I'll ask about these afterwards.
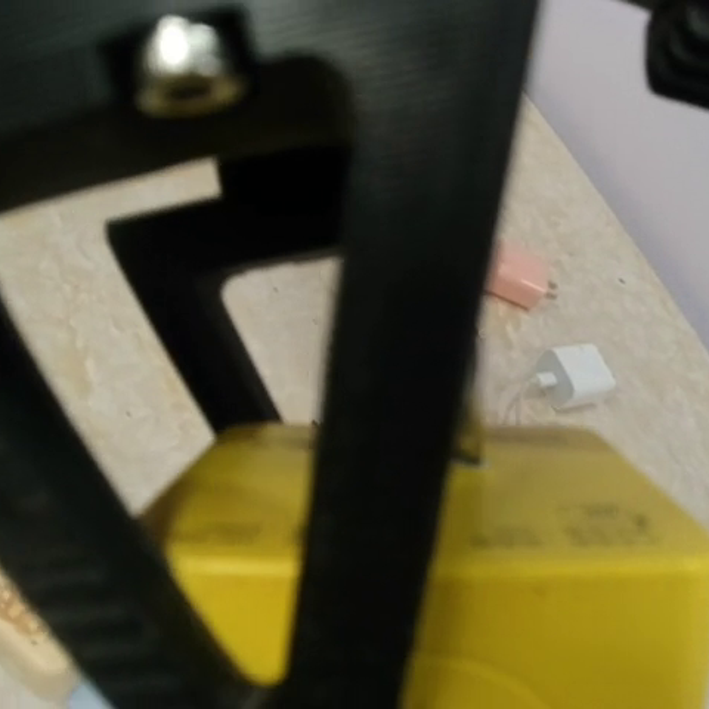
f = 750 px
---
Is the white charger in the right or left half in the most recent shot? right
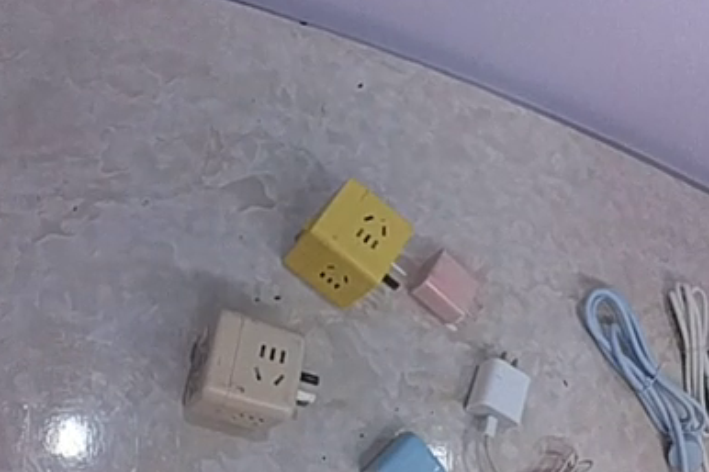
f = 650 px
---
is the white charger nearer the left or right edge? right
